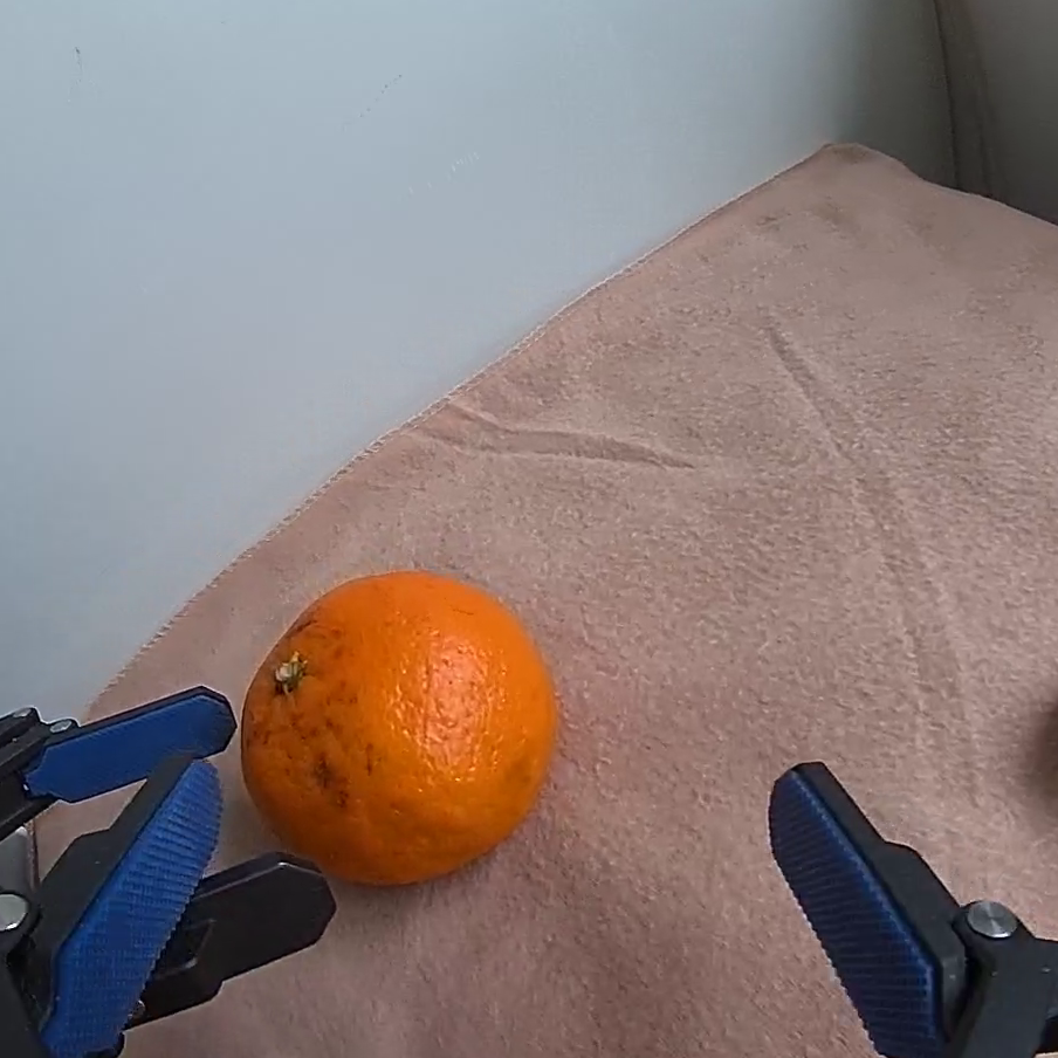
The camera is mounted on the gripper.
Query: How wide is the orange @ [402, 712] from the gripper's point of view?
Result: roughly 69 millimetres
